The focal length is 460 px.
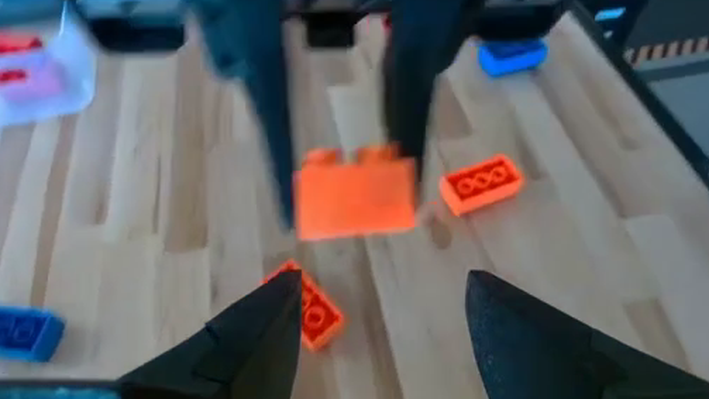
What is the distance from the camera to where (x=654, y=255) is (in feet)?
1.235

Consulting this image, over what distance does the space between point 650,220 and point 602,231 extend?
1.82 inches

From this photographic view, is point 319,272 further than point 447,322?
Yes

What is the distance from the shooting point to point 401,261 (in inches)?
14.87

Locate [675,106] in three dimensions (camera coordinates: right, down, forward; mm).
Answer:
(1238, -358, 1766)

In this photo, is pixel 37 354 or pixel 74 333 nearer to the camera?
pixel 37 354

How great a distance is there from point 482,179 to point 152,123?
1.105ft

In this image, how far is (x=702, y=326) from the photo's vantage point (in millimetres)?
341

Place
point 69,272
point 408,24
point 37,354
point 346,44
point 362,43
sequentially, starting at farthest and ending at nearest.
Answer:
point 362,43
point 69,272
point 37,354
point 346,44
point 408,24

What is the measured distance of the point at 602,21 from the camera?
768 millimetres

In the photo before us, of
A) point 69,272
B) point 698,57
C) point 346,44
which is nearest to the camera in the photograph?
point 346,44

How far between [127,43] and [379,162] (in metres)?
0.109

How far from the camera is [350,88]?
503 mm

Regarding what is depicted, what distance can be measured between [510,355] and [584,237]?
13.63 inches

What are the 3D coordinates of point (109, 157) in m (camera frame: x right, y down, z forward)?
(-0.244, -0.042, 0.450)

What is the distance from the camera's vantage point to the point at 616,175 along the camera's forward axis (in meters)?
0.425

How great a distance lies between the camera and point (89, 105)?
1.620 ft

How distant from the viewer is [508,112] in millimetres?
477

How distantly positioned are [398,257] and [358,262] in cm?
3.3

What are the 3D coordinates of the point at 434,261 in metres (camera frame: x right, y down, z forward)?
(0.066, 0.051, 0.377)

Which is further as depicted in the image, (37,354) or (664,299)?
(664,299)

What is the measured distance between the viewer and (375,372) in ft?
1.068

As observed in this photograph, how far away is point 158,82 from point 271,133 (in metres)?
0.428
